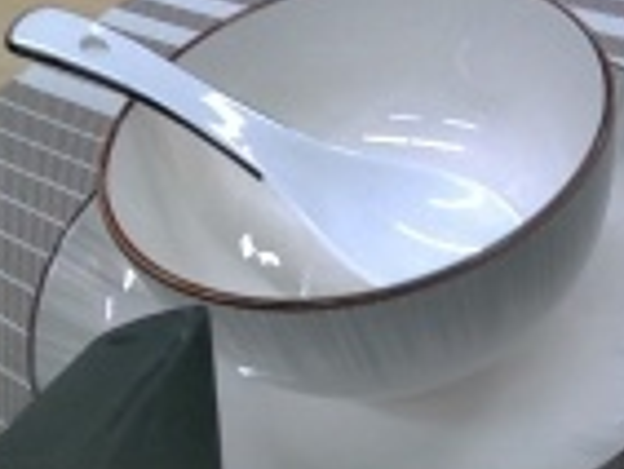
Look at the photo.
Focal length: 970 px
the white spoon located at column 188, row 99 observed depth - 24 centimeters.
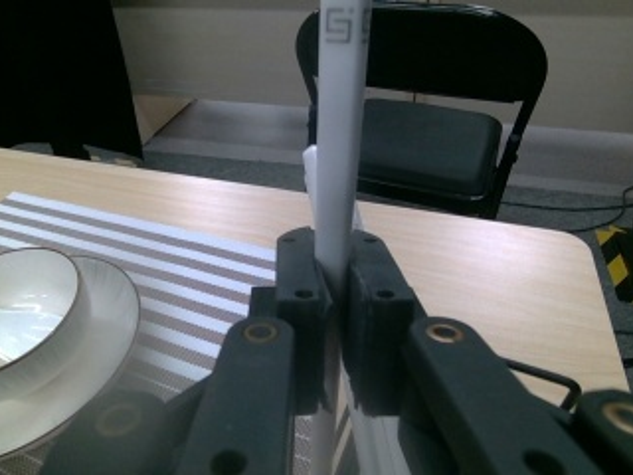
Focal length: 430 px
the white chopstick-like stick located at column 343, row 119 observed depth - 8 centimeters.
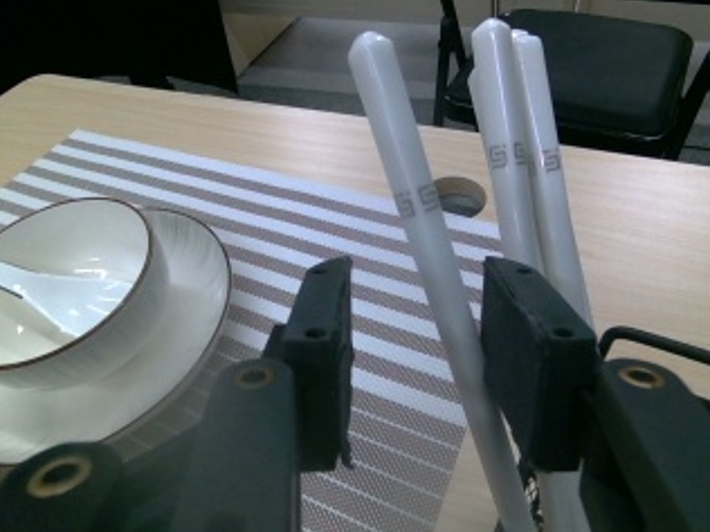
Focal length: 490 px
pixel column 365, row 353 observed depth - 29 centimeters.
